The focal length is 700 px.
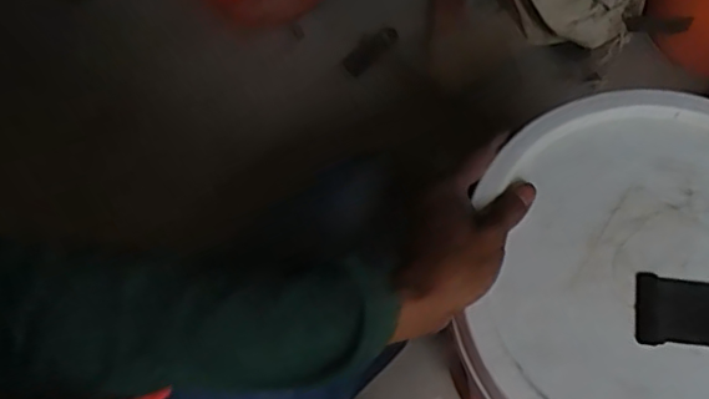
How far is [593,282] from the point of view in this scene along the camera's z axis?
0.493 meters

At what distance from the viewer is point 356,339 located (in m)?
0.447

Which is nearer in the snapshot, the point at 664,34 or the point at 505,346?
the point at 505,346

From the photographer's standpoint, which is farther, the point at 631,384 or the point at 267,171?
the point at 267,171

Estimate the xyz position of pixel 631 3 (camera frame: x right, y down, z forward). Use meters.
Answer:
(0.359, -0.256, 0.874)

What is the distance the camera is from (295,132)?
3.364 ft

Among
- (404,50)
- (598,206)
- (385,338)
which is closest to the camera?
(385,338)

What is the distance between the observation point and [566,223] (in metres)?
0.510

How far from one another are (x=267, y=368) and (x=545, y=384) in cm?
18.3

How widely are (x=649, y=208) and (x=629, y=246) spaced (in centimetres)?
3.6

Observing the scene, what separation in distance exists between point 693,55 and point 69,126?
83.9cm

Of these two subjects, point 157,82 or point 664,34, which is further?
point 157,82

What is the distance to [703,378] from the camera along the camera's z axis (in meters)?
0.449

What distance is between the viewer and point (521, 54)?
37.05 inches

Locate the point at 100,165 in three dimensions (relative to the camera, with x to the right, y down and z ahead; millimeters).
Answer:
(-333, -44, 1021)

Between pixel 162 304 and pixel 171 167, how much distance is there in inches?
24.99

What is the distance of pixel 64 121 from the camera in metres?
1.029

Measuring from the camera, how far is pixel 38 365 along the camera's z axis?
38.5cm

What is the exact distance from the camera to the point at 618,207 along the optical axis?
0.514m

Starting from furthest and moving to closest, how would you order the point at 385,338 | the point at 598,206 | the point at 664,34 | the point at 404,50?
the point at 404,50
the point at 664,34
the point at 598,206
the point at 385,338

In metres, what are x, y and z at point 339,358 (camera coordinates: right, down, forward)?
(-0.008, 0.102, 0.452)

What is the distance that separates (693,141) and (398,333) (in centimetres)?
28.1

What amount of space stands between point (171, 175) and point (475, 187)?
2.005 feet
